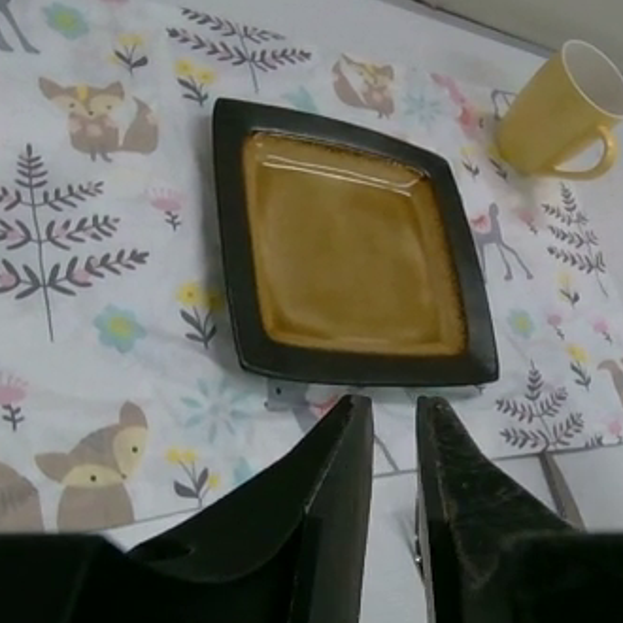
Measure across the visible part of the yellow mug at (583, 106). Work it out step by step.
Real span ≈ 11.6 cm
Endpoints: (529, 175), (616, 66)
Apparent span = √((616 − 529)² + (175 − 66)²) = 139 px
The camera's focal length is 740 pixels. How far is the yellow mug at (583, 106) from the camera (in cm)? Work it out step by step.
Distance from the camera = focal length × real span ÷ apparent span = 740 × 11.6 ÷ 139 = 61.8 cm
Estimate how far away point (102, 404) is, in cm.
37.5
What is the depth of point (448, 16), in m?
0.72
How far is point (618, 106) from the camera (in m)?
0.62
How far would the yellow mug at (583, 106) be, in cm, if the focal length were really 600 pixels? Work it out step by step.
Distance from the camera = focal length × real span ÷ apparent span = 600 × 11.6 ÷ 139 = 50.1 cm
